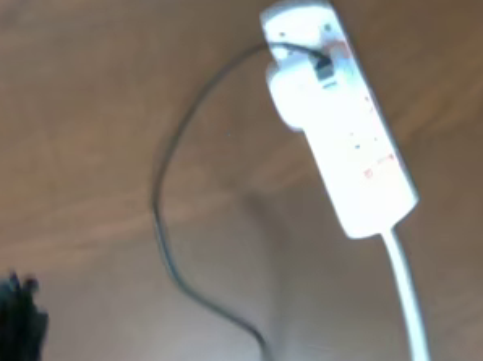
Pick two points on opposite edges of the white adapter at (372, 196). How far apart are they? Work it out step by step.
Actual span ≈ 6.7 cm
Edges: (338, 212), (410, 180)
Apparent span = √((410 − 338)² + (212 − 180)²) = 79 px
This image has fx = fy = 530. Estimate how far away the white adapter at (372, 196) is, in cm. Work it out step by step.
Distance from the camera = focal length × actual span ÷ apparent span = 530 × 6.7 ÷ 79 = 44.9 cm
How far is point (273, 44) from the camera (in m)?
0.467
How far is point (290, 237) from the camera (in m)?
0.460
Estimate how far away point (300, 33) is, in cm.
46.4
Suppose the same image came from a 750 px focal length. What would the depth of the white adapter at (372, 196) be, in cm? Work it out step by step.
Distance from the camera = focal length × actual span ÷ apparent span = 750 × 6.7 ÷ 79 = 63.6 cm
